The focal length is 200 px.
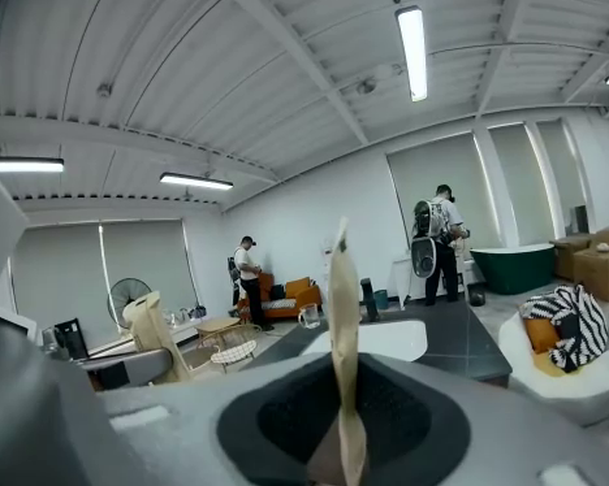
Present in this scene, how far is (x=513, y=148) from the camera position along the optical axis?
189.8cm

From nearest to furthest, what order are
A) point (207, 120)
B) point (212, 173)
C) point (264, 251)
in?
point (207, 120)
point (212, 173)
point (264, 251)

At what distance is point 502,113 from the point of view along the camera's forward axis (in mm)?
1891

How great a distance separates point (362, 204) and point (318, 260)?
4.443 ft

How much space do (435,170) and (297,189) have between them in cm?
261.9

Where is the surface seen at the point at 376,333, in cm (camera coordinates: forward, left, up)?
(66.9, -26.6, -34.9)

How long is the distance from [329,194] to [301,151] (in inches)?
36.75

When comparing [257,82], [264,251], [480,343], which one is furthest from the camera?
[264,251]

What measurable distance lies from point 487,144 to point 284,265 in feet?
14.501

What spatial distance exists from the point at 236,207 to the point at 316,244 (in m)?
2.470

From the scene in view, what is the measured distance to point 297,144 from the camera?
317.1 centimetres

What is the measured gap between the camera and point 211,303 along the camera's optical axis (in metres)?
4.444

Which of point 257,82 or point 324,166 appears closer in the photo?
point 257,82

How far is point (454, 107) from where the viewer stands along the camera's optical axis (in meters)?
2.176

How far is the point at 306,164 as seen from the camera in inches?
144.65

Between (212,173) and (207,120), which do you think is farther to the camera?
(212,173)

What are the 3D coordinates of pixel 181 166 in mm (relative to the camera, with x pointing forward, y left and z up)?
(2976, 2009, 1215)

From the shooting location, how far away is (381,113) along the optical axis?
2.497m

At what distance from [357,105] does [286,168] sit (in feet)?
6.288

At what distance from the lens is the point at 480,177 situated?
7.488 ft

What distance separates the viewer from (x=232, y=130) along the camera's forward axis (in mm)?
2484

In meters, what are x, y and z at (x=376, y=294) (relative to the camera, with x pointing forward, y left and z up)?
(2.883, -1.121, -0.817)

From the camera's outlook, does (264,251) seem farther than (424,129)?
Yes
